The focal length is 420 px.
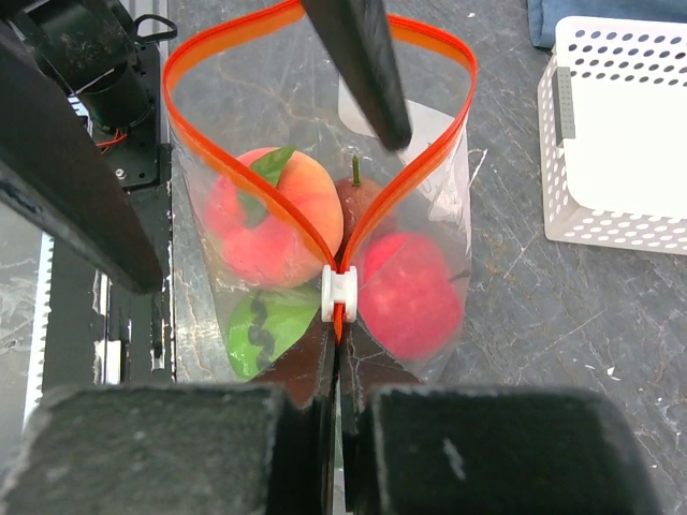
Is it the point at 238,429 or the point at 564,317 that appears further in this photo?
the point at 564,317

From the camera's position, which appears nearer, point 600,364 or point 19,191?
point 19,191

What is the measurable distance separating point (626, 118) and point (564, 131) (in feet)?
0.532

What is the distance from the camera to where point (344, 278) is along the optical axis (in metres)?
0.114

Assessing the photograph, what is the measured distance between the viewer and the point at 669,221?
0.328 metres

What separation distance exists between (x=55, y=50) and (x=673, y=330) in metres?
0.571

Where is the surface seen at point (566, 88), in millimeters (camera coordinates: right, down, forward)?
(195, -149, 363)

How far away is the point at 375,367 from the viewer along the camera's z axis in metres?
0.088

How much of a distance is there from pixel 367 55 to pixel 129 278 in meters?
0.066

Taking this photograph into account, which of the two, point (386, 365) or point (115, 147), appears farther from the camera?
point (115, 147)

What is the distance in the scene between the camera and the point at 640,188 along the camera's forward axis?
415 mm

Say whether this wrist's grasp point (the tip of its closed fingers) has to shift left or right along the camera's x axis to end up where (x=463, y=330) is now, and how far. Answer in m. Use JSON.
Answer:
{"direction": "right", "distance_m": 0.107}

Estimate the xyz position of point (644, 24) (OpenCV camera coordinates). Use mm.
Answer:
(282, -220, 389)

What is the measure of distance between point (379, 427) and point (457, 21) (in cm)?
58.2

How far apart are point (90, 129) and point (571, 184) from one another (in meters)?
0.478

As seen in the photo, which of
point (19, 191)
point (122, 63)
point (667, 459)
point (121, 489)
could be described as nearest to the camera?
point (121, 489)

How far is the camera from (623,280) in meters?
0.384

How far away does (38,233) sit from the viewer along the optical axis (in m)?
0.412

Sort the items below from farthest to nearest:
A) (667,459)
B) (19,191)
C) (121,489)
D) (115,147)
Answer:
1. (115,147)
2. (667,459)
3. (19,191)
4. (121,489)

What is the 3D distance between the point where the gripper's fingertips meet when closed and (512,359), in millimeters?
266

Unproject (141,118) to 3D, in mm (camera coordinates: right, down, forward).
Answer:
(-215, -149, 442)

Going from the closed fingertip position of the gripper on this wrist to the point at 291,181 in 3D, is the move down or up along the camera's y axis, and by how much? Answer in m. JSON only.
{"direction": "up", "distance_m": 0.057}

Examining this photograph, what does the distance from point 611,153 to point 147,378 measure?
50.0 cm

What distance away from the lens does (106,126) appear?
1.421ft

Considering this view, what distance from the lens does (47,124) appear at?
0.086m

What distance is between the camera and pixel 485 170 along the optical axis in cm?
43.0

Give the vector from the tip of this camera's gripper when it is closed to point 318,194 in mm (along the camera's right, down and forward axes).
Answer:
(-12, -51, 77)
